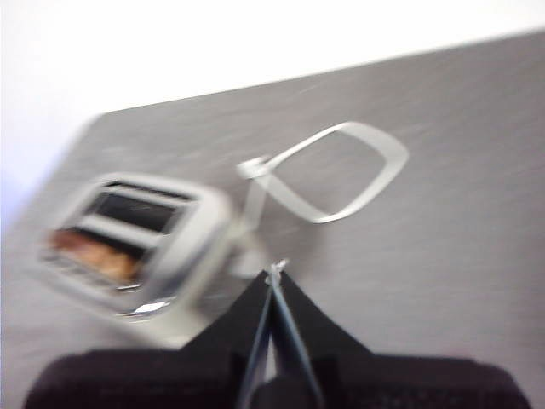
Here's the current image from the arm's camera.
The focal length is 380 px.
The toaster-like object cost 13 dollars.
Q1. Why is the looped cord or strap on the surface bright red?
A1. It isn't red; it's white.

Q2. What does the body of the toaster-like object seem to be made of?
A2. It seems to be made of shiny plastic or metal.

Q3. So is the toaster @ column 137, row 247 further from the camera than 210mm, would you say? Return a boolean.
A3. true

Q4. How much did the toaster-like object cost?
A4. It cost 13 dollars.

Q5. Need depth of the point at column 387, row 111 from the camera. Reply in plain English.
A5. The depth is 647mm.

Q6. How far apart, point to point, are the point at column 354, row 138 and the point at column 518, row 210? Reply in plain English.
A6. I'd say 263mm.

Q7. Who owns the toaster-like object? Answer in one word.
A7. Unknown

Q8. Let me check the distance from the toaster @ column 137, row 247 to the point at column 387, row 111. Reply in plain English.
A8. The distance is about 459mm.

